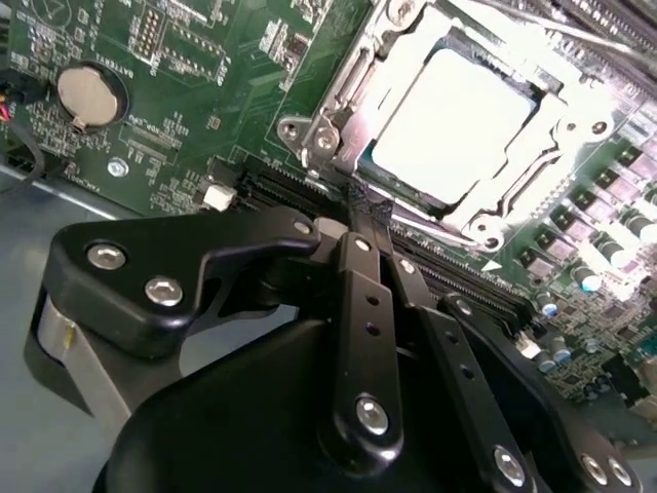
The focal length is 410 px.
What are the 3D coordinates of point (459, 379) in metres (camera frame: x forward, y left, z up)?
(0.079, -0.026, -0.026)

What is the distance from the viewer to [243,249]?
0.094 m

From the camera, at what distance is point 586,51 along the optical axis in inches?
5.06

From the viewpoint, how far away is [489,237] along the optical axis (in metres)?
0.167

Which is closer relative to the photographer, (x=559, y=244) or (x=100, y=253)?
(x=100, y=253)

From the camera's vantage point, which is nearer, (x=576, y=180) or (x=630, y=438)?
(x=576, y=180)

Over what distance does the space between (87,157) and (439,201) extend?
137 millimetres

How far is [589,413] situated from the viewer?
218mm

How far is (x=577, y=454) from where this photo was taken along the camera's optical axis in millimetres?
78

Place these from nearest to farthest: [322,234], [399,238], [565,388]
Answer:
1. [322,234]
2. [399,238]
3. [565,388]

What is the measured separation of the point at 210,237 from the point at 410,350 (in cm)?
5.2

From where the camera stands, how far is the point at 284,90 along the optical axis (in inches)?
5.52

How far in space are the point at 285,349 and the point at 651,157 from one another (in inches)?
5.85

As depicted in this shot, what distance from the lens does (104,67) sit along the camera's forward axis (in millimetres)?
137

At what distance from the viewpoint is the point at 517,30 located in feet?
0.410

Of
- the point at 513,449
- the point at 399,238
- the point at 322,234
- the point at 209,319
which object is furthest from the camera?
the point at 399,238

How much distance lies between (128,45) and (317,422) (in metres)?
0.134

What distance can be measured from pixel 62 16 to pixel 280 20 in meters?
0.071

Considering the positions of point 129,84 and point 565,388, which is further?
point 565,388

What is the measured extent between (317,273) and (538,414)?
61 mm

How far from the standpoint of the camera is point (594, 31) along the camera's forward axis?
0.125m

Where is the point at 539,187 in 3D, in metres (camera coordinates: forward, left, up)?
(0.153, -0.080, 0.021)

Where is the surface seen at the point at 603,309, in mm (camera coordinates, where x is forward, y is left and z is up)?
(187, -128, -30)
